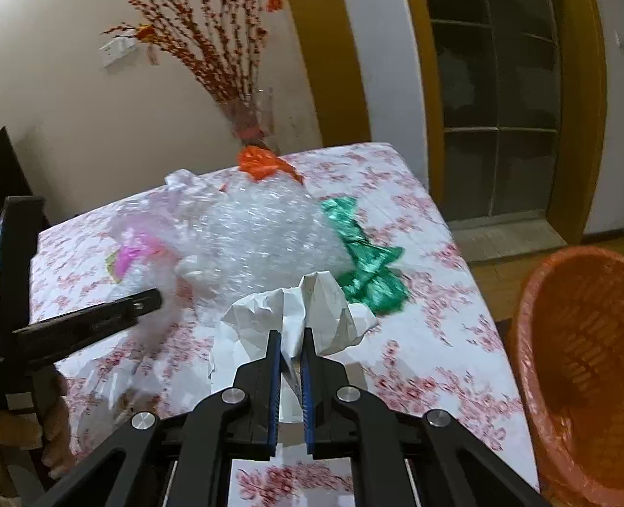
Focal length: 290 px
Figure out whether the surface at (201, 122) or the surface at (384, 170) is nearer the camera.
surface at (384, 170)
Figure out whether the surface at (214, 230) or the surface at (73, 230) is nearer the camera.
surface at (214, 230)
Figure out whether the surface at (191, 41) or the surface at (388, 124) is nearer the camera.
surface at (191, 41)
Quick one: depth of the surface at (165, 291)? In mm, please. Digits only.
231
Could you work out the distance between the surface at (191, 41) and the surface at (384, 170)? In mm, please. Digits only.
460
